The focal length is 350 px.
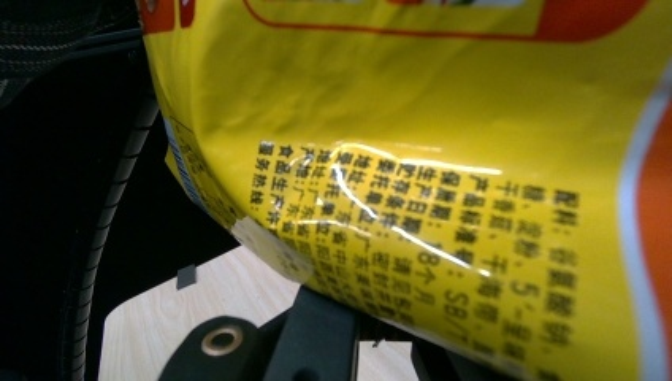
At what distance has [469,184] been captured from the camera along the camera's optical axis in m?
0.054

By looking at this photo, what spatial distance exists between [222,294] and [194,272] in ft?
0.254

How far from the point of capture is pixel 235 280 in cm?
36.5

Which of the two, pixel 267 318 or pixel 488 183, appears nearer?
pixel 488 183

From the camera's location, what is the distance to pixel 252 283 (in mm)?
349

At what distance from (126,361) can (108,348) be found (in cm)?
3.6

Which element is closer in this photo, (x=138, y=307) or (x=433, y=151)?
(x=433, y=151)

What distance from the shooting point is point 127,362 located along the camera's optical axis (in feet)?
0.930

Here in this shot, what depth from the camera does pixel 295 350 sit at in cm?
6.2

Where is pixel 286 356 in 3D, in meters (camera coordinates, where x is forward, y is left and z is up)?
(0.061, 0.009, -0.029)

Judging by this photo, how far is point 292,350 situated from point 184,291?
0.352 meters

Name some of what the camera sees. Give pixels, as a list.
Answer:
- yellow snack bag (444, 159)

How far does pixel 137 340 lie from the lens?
12.17 inches

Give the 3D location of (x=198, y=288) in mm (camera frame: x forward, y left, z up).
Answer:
(367, 146, -105)

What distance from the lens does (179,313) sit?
33.2 cm

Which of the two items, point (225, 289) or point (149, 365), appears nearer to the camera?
point (149, 365)

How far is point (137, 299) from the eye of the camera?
381 mm

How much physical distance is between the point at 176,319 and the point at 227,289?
52 millimetres
